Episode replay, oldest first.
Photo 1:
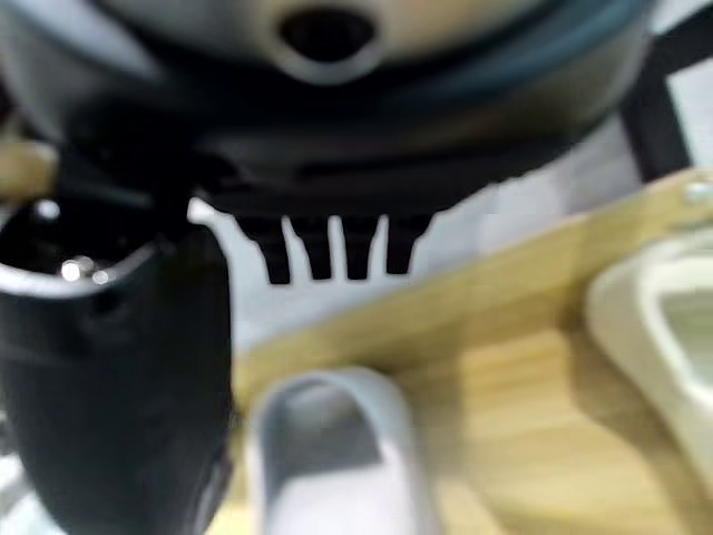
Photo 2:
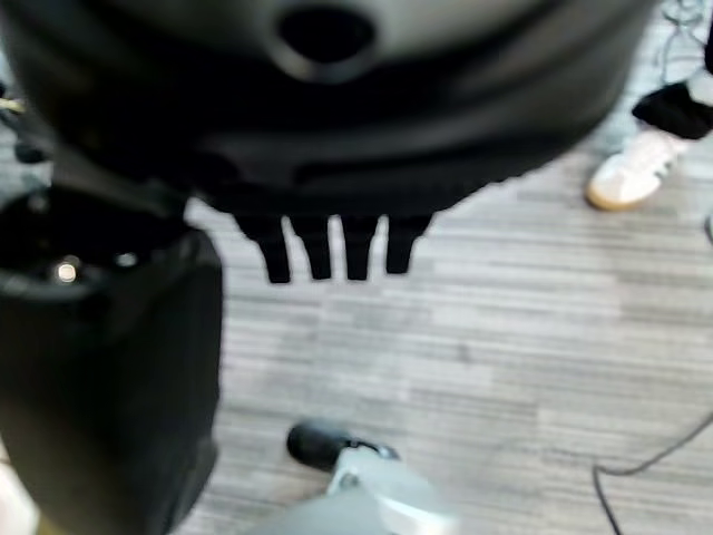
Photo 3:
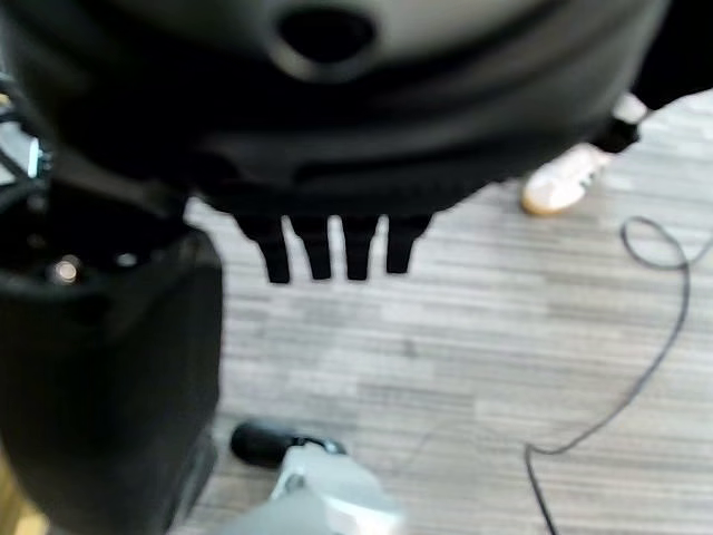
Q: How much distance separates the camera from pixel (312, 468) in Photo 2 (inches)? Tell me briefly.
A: 20.5 inches, roughly.
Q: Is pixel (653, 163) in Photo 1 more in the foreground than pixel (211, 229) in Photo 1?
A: Nope
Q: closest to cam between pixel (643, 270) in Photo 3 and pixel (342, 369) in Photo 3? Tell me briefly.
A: Pixel (342, 369) in Photo 3 is in front.
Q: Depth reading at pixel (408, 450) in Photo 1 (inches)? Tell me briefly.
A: Approximately 7.5 inches.
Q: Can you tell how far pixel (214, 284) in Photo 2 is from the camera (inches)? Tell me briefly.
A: About 2.8 inches.
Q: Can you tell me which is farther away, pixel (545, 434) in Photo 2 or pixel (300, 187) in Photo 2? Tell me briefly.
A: That's pixel (545, 434) in Photo 2.
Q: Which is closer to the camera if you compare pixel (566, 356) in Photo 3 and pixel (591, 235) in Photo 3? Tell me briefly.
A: Should be pixel (566, 356) in Photo 3.
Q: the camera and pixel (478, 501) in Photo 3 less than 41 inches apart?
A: Yep
